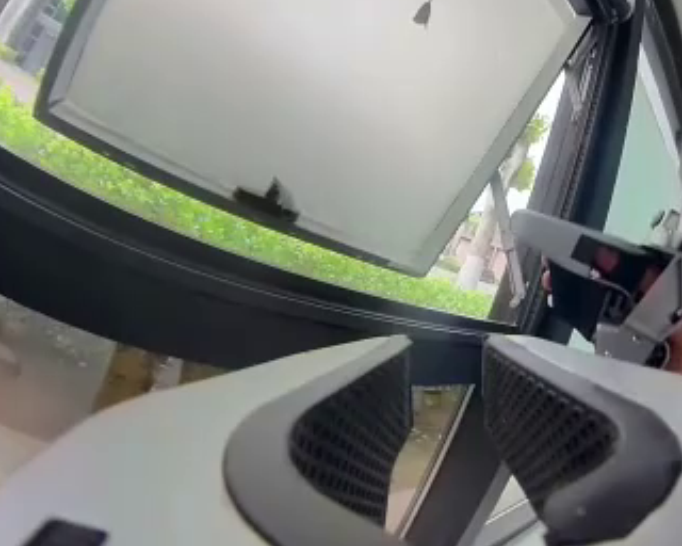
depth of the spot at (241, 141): 52 centimeters
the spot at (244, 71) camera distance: 46 centimeters
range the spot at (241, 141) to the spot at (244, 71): 11 centimeters
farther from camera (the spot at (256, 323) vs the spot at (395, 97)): The spot at (395, 97)
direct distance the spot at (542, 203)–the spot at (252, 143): 56 centimeters
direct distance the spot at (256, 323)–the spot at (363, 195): 40 centimeters
